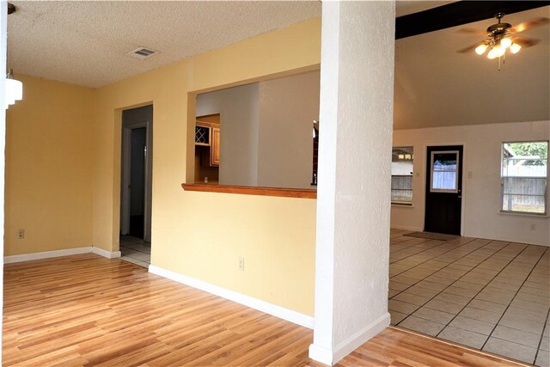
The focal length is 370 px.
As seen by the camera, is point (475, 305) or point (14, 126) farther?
point (14, 126)

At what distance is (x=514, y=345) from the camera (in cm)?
270

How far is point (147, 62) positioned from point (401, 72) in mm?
4401

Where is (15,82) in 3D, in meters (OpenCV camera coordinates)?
(-2.01, -0.78, 2.88)

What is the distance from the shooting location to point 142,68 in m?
4.50

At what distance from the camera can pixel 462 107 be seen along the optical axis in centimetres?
720

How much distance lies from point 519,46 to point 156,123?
4394 mm

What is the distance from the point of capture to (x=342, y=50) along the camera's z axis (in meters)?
2.38

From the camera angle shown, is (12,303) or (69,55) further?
(69,55)

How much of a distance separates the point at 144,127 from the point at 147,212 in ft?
5.29

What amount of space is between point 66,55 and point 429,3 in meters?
3.74

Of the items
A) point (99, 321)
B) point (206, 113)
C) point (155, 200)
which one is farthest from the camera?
point (206, 113)

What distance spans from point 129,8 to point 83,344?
250cm

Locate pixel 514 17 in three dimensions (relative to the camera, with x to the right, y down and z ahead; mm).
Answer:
(2925, -2027, 4555)

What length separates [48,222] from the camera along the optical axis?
17.3ft

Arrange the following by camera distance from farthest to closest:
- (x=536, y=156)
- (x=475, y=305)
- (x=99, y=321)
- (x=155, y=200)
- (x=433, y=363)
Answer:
(x=536, y=156)
(x=155, y=200)
(x=475, y=305)
(x=99, y=321)
(x=433, y=363)

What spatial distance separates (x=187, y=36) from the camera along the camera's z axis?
3443mm

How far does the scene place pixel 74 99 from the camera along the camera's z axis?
17.9 ft

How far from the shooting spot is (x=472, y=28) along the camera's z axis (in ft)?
16.3

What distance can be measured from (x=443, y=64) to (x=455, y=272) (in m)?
3.37

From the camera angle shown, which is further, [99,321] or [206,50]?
[206,50]

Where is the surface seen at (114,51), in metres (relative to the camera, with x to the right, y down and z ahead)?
(-1.68, -1.38, 3.91)

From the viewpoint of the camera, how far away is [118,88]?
5.16m
